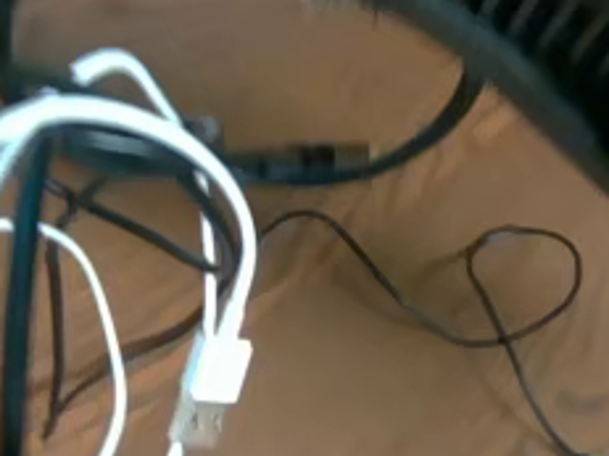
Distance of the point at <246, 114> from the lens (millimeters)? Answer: Its depth is about 675 millimeters.
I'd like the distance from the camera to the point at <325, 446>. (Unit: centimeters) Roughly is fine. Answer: That's 56 centimeters.
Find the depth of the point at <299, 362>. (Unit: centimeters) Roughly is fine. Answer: Its depth is about 59 centimeters.
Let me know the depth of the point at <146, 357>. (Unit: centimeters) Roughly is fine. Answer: The camera is 55 centimeters from the point at <146, 357>.
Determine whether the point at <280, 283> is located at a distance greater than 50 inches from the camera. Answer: No.
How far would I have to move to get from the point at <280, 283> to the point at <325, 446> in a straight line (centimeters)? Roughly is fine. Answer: ~12 centimeters
